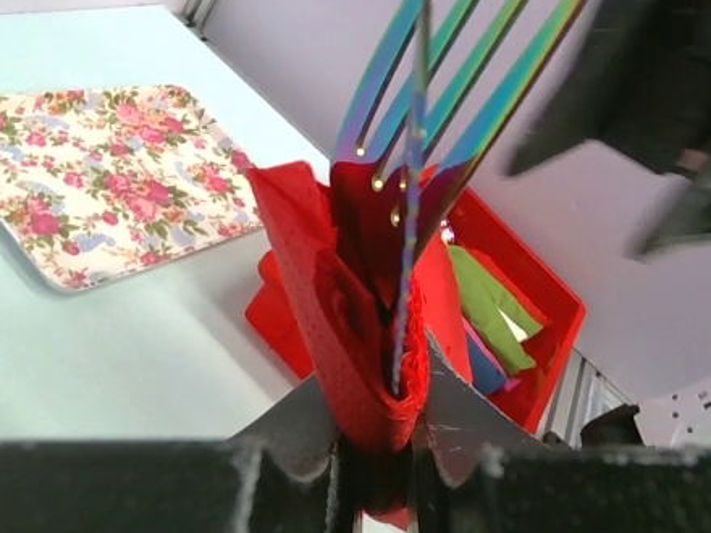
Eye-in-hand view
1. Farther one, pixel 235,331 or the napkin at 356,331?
pixel 235,331
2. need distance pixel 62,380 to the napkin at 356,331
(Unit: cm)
approximately 43.6 cm
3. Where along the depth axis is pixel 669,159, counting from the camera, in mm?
approximately 262 mm
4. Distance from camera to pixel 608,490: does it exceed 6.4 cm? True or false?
false
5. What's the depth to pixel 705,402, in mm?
approximately 536 mm
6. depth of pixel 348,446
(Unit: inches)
approximately 3.0 in
